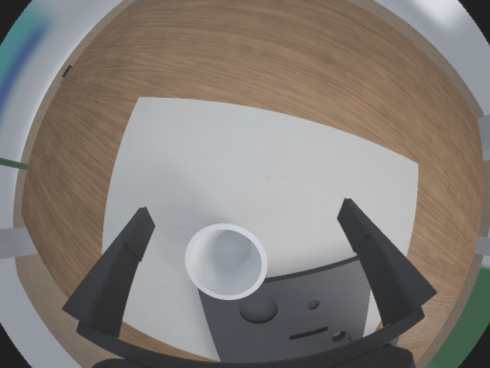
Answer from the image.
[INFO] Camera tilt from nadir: 6°
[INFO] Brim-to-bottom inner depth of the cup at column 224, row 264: 5 centimetres
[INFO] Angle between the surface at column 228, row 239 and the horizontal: 0°
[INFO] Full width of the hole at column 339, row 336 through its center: 2 centimetres
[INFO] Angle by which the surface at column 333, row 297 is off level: 0°
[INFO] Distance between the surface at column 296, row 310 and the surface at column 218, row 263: 11 centimetres
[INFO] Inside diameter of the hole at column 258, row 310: 4 centimetres
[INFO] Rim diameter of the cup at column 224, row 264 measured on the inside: 6 centimetres
